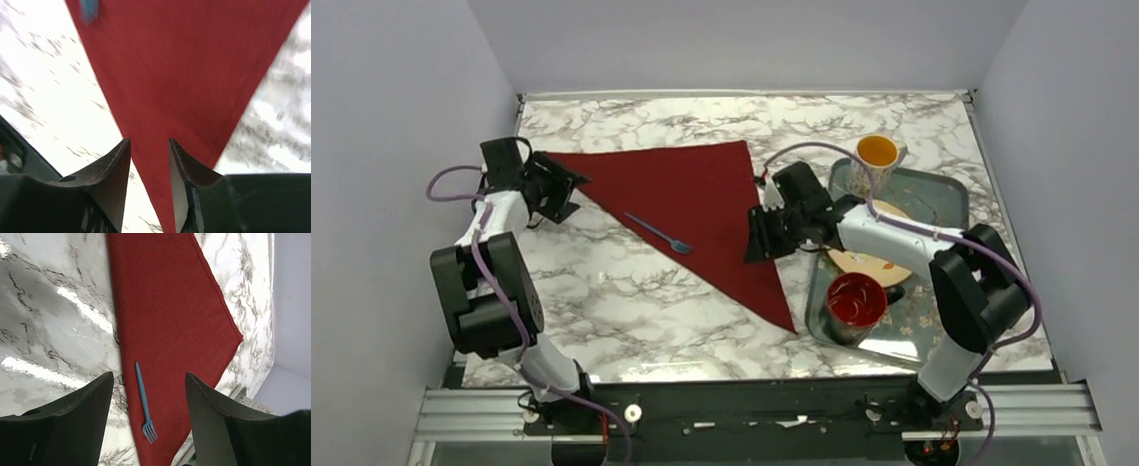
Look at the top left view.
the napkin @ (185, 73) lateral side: right
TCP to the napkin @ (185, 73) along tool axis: 6.2 centimetres
